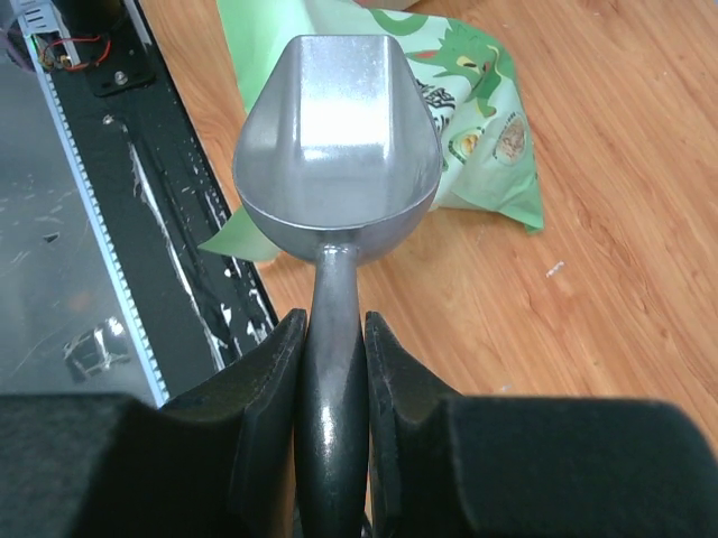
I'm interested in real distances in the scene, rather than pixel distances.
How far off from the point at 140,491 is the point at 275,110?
0.590 ft

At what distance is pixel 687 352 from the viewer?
467mm

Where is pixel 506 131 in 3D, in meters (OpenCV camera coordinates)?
(0.141, -0.126, 0.406)

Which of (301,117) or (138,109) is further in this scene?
(138,109)

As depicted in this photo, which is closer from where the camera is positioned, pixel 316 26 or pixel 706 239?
pixel 316 26

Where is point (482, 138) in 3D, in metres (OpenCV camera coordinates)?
(0.113, -0.114, 0.388)

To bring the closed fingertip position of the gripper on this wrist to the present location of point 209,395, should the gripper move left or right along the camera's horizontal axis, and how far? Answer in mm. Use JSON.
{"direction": "left", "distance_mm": 20}

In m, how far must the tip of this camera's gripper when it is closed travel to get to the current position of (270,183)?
0.069

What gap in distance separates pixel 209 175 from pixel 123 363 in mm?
212

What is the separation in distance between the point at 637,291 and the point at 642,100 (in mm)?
250

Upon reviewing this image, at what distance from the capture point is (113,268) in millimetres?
439

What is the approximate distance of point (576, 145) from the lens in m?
0.519

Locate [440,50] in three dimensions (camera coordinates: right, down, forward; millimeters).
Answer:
(78, -198, 398)

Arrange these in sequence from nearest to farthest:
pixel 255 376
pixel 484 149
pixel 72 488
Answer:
pixel 72 488, pixel 255 376, pixel 484 149

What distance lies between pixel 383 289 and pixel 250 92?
23.3 cm

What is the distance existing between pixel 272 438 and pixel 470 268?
41.5cm

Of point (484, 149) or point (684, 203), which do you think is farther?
point (684, 203)

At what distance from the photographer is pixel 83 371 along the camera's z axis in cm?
41.3

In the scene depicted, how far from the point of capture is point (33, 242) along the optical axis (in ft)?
1.441

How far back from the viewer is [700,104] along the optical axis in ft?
1.795

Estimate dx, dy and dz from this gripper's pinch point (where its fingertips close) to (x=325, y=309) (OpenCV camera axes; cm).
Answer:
(-0.3, -0.7, -1.8)

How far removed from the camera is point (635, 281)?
482 millimetres

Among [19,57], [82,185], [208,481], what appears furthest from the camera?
[19,57]

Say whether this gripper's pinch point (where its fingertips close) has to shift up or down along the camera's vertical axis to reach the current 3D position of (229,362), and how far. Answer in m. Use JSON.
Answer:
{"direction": "down", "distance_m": 0.075}

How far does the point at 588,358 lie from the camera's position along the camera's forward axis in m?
0.457

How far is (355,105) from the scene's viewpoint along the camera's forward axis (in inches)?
7.77

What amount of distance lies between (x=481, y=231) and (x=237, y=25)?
0.314m
